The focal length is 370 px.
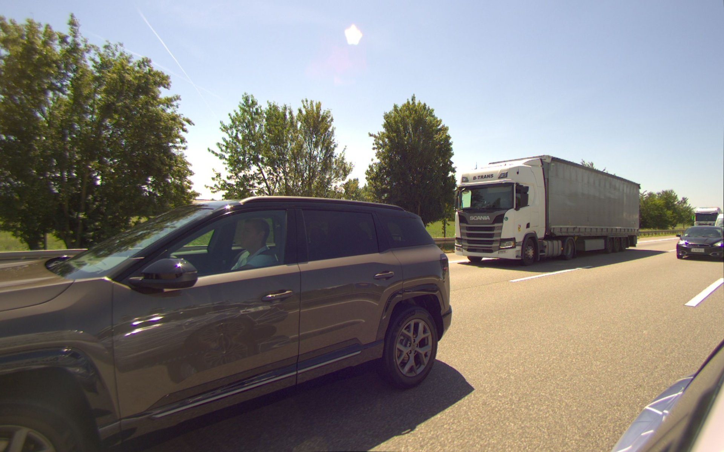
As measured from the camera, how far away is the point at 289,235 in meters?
2.63

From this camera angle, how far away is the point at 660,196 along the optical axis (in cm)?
6609

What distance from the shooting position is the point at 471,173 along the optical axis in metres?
14.5

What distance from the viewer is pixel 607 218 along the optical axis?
19.0 metres

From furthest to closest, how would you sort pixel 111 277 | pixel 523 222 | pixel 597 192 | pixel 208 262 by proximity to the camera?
1. pixel 597 192
2. pixel 523 222
3. pixel 208 262
4. pixel 111 277

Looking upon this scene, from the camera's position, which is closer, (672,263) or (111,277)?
(111,277)

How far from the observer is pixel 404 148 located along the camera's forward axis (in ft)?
86.9

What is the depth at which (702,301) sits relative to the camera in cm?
709

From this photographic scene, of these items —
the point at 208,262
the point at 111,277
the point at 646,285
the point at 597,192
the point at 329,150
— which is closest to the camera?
the point at 111,277

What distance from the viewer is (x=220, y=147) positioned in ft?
68.6

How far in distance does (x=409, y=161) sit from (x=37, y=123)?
1905 centimetres

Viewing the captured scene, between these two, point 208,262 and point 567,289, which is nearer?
point 208,262

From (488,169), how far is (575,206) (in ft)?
16.8

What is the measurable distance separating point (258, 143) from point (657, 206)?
77095mm

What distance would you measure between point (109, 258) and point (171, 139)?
55.6 feet

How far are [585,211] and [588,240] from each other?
155 centimetres

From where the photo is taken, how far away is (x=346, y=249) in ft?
9.86

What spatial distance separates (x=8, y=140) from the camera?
12242 mm

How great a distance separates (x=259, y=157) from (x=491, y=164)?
11.4 metres

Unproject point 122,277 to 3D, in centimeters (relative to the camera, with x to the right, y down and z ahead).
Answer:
(-136, 31, 217)

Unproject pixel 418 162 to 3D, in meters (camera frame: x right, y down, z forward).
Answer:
(4.14, -3.85, 25.11)

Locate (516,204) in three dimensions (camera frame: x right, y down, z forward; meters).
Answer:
(5.50, -0.57, 12.97)

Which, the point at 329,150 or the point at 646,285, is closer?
the point at 646,285
